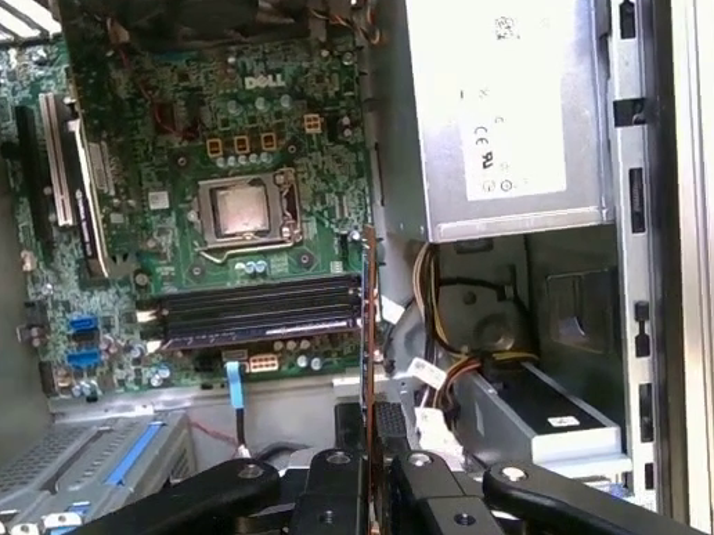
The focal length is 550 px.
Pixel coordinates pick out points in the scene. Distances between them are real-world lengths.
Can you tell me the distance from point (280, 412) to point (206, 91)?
23.5cm

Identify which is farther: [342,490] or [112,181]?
[112,181]

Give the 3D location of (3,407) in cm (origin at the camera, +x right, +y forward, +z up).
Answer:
(-22.3, 32.7, -8.8)

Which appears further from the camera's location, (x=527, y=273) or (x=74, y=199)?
(x=527, y=273)

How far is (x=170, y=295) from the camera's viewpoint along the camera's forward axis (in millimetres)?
368

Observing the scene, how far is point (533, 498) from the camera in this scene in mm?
107

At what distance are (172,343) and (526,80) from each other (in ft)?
0.869

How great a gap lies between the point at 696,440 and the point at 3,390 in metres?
0.380

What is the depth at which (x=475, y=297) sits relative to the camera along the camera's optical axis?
0.399 meters

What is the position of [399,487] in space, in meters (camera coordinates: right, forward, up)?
(0.009, 0.114, -0.046)

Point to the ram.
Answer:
(368, 329)

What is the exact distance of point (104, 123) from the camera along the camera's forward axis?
12.57 inches

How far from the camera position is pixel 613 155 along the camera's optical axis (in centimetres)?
23.5

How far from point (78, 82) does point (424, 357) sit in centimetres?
27.5

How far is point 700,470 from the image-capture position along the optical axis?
0.240 meters

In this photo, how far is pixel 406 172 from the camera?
281mm

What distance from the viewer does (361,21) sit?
321mm

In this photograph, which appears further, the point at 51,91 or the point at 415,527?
the point at 51,91
